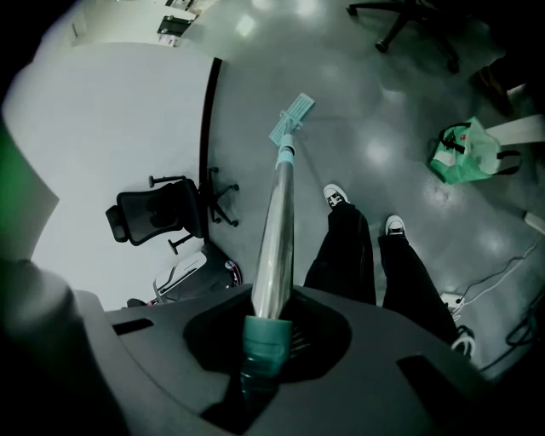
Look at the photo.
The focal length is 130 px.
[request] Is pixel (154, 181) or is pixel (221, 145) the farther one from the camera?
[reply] pixel (221, 145)
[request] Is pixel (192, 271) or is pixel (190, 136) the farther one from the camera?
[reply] pixel (192, 271)
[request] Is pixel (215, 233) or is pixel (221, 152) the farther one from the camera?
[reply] pixel (215, 233)
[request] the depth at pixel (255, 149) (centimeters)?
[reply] around 91.5 cm
